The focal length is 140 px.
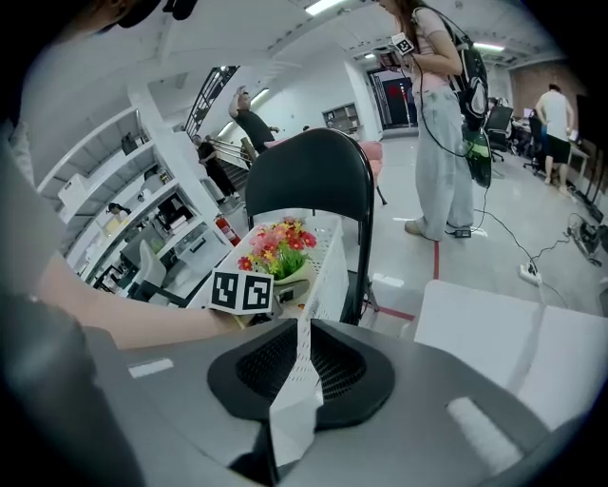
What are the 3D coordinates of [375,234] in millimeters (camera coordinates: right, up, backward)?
(563, 110, -1065)

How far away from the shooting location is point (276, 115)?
345.1 cm

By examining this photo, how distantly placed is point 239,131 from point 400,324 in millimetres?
6532

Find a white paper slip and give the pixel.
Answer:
(294, 400)

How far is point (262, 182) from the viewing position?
41.0cm

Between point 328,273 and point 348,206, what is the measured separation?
0.445 feet

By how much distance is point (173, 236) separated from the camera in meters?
1.079

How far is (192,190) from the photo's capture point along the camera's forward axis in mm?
1343

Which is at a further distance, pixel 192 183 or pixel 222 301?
pixel 192 183

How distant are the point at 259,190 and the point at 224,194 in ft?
12.396

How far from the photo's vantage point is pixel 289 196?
368 millimetres

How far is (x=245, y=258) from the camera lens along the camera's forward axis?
26.4cm

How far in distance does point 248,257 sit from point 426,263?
0.976 metres

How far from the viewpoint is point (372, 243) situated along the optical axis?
3.341 ft

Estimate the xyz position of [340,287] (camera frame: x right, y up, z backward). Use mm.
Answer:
(81, -88, -312)

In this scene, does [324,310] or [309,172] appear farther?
[309,172]

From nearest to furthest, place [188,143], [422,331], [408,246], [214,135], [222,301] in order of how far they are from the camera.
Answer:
[222,301], [422,331], [408,246], [188,143], [214,135]

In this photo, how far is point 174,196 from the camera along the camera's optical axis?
1413 millimetres
